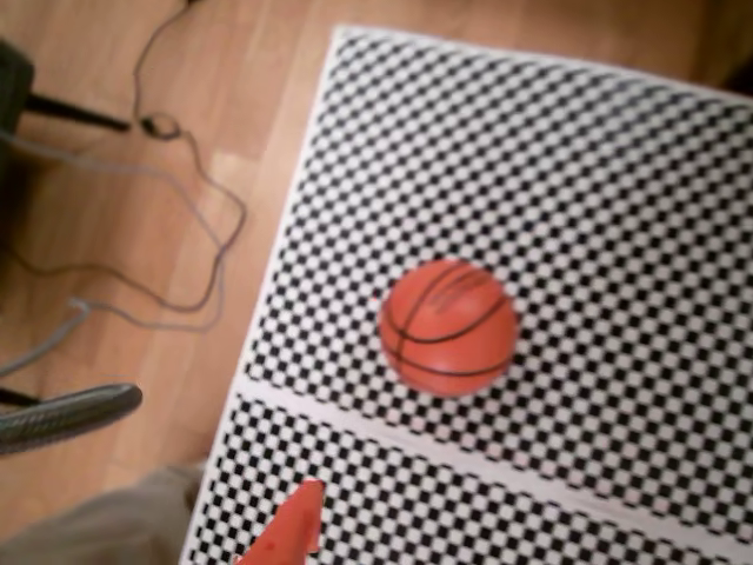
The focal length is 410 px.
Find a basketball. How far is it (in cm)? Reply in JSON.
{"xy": [448, 327], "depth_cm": 15.6}
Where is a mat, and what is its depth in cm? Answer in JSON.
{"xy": [612, 178], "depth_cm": 20.9}
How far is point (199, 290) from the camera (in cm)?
77.3
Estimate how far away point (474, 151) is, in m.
0.220
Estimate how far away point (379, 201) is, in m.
0.226
